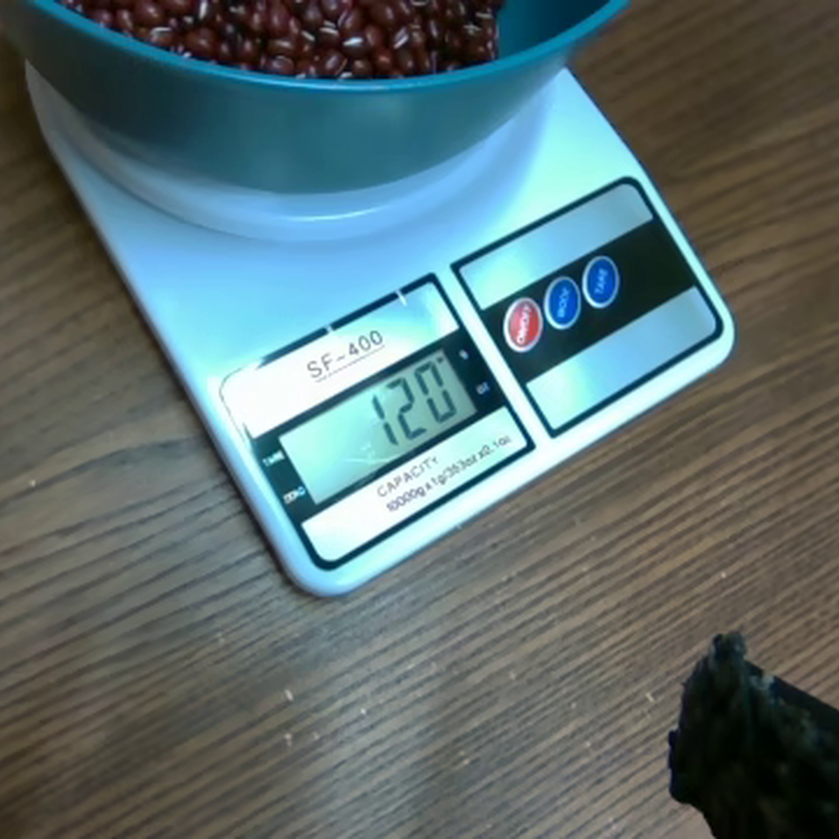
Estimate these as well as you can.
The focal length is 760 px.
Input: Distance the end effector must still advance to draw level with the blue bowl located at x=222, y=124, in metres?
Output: 0.081 m
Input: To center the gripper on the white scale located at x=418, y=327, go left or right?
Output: Right
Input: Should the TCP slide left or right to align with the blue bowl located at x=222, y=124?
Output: Left
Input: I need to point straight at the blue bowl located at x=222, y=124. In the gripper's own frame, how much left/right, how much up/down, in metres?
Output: Left 0.021 m and up 0.060 m
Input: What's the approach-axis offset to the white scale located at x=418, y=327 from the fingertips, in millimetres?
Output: 126 mm
